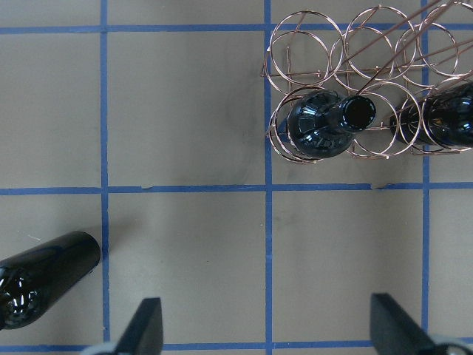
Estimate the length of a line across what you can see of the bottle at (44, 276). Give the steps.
Real span ≈ 6.4 cm
Edges: (33, 248), (55, 301)
Apparent span = sqrt((55 - 33)^2 + (301 - 248)^2) = 57 px
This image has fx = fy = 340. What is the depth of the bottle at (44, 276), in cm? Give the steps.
Depth = focal length * real span / apparent span = 340 * 6.4 / 57 = 38.2 cm
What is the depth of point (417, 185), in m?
0.516
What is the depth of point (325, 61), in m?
0.511
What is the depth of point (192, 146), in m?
0.510
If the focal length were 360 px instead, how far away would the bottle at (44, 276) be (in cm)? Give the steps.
Depth = focal length * real span / apparent span = 360 * 6.4 / 57 = 40.4 cm
